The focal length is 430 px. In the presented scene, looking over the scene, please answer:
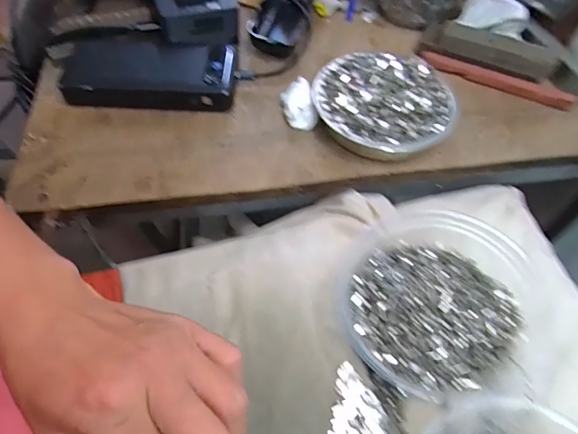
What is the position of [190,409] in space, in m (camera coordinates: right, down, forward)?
(-0.038, 0.074, 0.165)

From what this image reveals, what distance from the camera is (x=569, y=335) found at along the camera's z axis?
0.32 metres

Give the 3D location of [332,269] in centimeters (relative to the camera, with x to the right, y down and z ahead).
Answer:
(3.4, 4.0, 33.4)

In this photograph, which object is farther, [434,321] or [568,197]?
[568,197]

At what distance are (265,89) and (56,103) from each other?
193 millimetres

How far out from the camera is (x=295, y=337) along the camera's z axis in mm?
305

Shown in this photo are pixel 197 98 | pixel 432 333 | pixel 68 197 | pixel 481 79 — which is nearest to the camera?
pixel 432 333

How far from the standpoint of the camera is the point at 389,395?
0.955ft

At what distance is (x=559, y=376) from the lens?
0.991 ft

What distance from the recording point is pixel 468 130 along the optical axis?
385 mm

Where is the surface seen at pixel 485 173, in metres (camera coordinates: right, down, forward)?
(0.174, -0.038, 0.380)

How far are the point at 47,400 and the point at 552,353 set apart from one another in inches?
12.58

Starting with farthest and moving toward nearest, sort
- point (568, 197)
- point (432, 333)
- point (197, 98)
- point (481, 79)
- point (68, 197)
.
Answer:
point (568, 197) > point (481, 79) > point (197, 98) > point (68, 197) > point (432, 333)

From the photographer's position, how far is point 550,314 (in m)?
0.33

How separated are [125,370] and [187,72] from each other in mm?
294

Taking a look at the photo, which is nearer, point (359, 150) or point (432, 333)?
point (432, 333)

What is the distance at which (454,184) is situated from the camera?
422 mm

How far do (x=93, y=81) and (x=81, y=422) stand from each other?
323 millimetres

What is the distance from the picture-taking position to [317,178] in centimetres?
35.9

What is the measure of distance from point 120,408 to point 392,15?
18.55 inches

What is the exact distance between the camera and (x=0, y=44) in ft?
1.75

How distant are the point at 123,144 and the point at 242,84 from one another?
0.12 metres

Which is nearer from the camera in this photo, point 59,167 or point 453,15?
point 59,167
